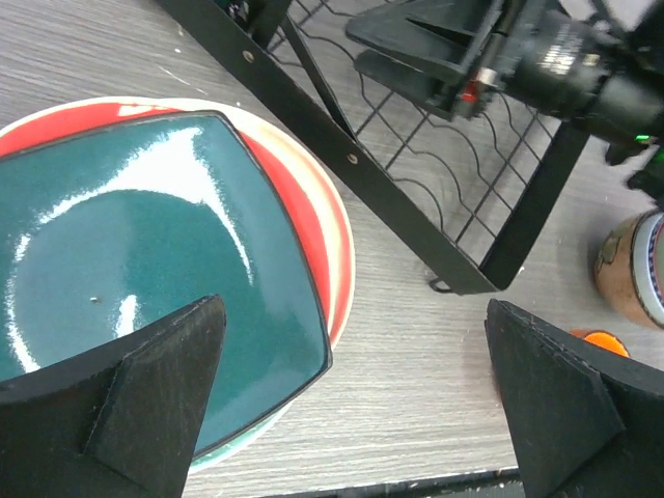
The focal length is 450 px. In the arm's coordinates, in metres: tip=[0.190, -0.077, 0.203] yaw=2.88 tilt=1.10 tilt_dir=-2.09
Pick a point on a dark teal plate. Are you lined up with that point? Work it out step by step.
Dark teal plate: pixel (121, 222)
Going straight down, the gripper lands at: (259, 312)
Offset right in the image ≈ -0.075 m
Offset up in the image ≈ 0.048 m
Image right, in the arm's axes = (cos(yaw), sin(yaw)) = (cos(2.88), sin(2.88)) = (-0.966, 0.259)
Image up, in the arm's axes = (-sin(yaw), cos(yaw)) = (-0.259, -0.966)
Move = offset right × image right + offset up × image up = -0.075 × (-0.966, 0.259) + 0.048 × (-0.259, -0.966) = (0.060, -0.066) m
New position = tip + move = (0.190, -0.077) + (0.060, -0.066) = (0.250, -0.143) m
Length of the move = √(0.060² + (-0.066)²) = 0.089 m
Lined up (within 0.02 m)? 0.089 ≥ 0.02, so no
